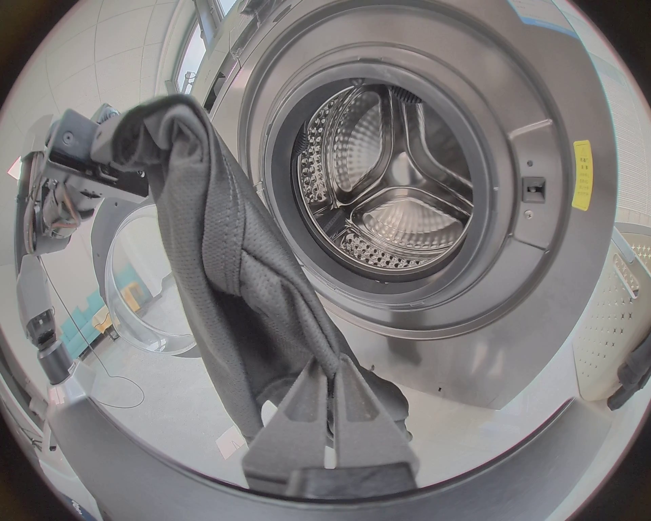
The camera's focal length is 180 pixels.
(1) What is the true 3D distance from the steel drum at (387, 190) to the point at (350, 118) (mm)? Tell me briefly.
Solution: Around 225 mm, point to point.
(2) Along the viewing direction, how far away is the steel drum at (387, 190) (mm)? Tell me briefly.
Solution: That's 451 mm.
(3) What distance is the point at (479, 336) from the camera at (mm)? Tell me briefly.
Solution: 179 mm from the camera.
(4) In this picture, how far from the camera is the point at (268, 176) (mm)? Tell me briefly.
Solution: It's roughly 272 mm from the lens.
